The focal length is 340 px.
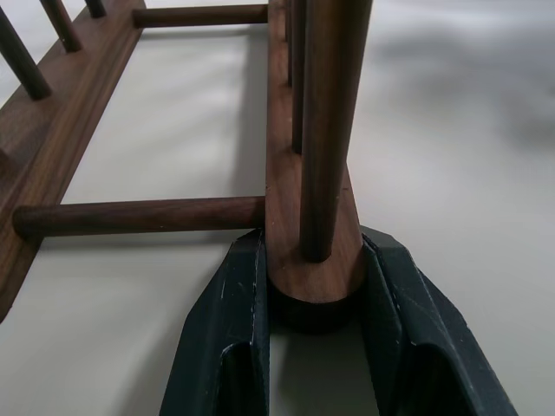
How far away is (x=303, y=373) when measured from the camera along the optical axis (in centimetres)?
8.5

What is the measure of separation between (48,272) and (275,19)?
0.490 ft

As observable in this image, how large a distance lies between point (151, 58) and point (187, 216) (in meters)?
0.139

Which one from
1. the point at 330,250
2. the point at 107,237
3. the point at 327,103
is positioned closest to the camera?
the point at 327,103

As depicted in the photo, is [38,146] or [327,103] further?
[38,146]

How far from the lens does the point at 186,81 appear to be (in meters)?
0.175

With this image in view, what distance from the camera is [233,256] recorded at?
77mm

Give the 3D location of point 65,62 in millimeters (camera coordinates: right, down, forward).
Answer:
(-94, -65, 151)

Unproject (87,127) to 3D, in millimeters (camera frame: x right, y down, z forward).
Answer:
(-82, -35, 147)

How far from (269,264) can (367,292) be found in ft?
0.076

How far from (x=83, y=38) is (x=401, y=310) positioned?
197mm

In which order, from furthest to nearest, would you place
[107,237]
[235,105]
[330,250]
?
[235,105] → [107,237] → [330,250]

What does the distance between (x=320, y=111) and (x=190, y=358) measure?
1.86 inches

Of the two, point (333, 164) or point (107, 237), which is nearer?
point (333, 164)

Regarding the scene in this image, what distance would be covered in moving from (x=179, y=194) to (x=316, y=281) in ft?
0.221

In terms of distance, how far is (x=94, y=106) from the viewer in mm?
155

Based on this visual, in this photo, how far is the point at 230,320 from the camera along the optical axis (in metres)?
0.063

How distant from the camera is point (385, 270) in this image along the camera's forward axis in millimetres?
71

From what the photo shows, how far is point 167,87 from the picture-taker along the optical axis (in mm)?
173

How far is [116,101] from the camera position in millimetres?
168

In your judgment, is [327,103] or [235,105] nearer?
[327,103]

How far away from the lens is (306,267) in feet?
0.260

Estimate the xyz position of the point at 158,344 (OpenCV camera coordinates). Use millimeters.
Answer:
(-31, 35, 89)
